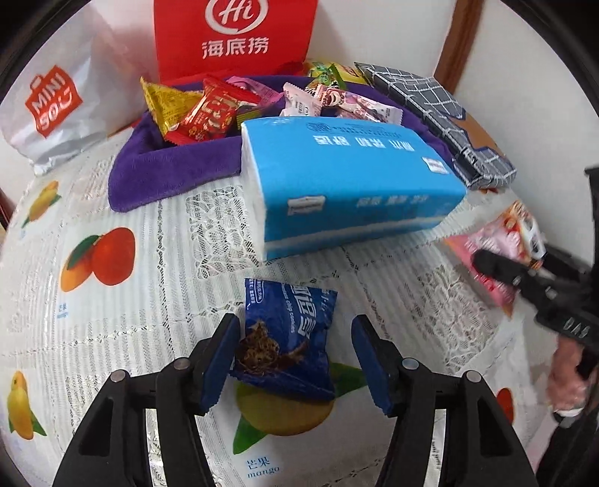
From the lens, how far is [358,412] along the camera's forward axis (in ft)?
0.331

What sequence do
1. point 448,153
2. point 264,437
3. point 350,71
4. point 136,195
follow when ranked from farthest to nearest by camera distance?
point 350,71 > point 448,153 > point 136,195 > point 264,437

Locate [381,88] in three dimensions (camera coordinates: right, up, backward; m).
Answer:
(0.154, 0.305, -0.305)

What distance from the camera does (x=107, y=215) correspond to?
148 millimetres

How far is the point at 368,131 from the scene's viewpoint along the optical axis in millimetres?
140

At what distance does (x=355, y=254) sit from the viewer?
0.517 feet

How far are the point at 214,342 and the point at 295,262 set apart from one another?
0.252ft

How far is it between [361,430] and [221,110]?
0.782ft

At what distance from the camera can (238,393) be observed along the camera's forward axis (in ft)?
0.334

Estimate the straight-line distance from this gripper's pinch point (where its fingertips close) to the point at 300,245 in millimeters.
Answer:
44

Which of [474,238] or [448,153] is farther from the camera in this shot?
[448,153]

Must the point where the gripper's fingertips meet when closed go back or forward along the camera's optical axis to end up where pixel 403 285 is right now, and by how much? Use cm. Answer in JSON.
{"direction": "forward", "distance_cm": 1.9}

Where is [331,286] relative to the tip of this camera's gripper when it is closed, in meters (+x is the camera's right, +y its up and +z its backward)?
(0.023, 0.018, -0.012)

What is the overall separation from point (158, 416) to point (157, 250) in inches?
4.74

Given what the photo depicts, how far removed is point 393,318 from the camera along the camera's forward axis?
13.6cm

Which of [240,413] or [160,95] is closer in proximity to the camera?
[240,413]

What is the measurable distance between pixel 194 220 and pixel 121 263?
2.55 inches

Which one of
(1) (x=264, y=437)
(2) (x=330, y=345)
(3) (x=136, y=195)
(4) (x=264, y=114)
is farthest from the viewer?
(4) (x=264, y=114)

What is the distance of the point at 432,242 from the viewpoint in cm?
17.5

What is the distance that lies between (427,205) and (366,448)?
15.6 centimetres

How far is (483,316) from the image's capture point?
0.140 m

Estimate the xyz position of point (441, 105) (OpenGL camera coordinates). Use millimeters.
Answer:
(318, 337, -340)

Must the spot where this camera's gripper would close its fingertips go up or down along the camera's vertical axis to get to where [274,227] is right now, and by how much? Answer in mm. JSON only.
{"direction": "up", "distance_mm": 51}

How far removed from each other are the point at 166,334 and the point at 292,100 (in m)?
0.234

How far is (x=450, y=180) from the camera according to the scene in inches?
5.33

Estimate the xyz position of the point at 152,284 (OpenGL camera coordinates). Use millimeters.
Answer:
(-92, -16, -127)

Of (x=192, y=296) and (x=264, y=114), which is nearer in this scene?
(x=192, y=296)
